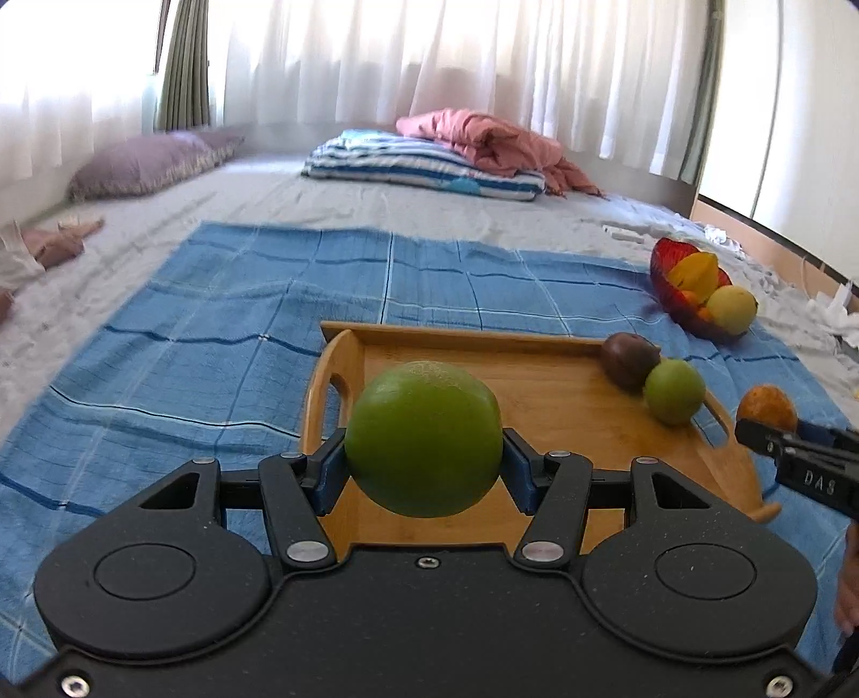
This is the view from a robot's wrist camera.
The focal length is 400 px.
With an aperture of 0.02 m, is the gripper wide enough for the large green fruit at pixel (423, 436)?
No
Where the orange fruit at pixel (765, 407) is the reference, is the purple pillow at pixel (145, 164) right or left of it in the photo?
Left
Which direction must the dark brown fruit at pixel (628, 358) be moved, horizontally, to be centred in the photograph?
Left
Compared to the large green fruit at pixel (423, 436), does the small green fruit at pixel (674, 391) lie to the left or the right in this wrist-camera image?
Right
Direction check: does moving the wooden tray at pixel (543, 387) to the small green fruit at pixel (674, 391) mean going left or right in the image?
Right
If the robot picked up the purple pillow at pixel (145, 164) and set it down at the small green fruit at pixel (674, 391), would the object move farther from the camera or closer to the camera?
Closer
In terms of the image's left and right, which way does the blue checked cloth at pixel (242, 301) go to reach the small green fruit at pixel (674, 391)?
Right
